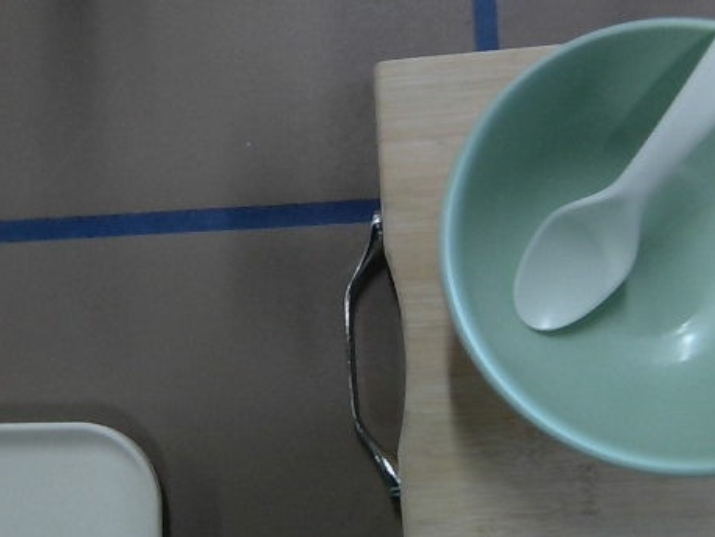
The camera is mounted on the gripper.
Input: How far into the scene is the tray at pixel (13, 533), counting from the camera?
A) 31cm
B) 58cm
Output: A) 31cm
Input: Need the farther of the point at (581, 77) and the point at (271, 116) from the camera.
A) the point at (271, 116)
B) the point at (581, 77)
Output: A) the point at (271, 116)
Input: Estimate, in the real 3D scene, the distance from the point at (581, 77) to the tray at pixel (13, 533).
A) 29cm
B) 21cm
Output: A) 29cm
